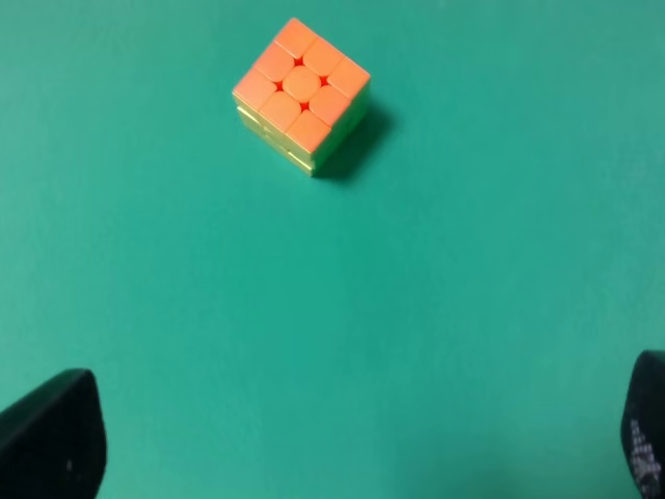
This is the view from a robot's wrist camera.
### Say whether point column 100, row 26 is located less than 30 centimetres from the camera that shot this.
no

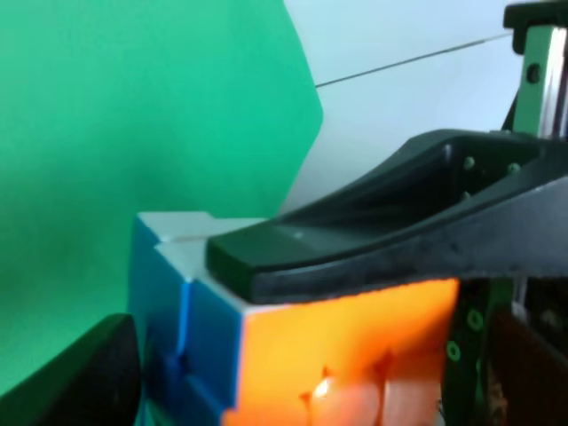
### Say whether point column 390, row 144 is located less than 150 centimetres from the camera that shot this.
yes

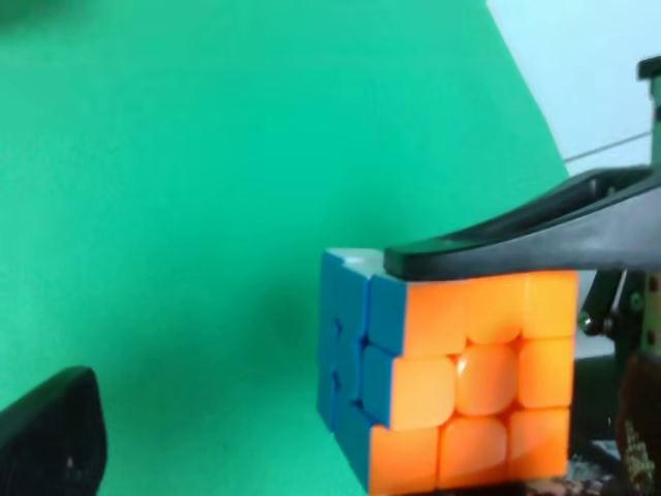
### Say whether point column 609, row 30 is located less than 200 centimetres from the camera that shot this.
yes

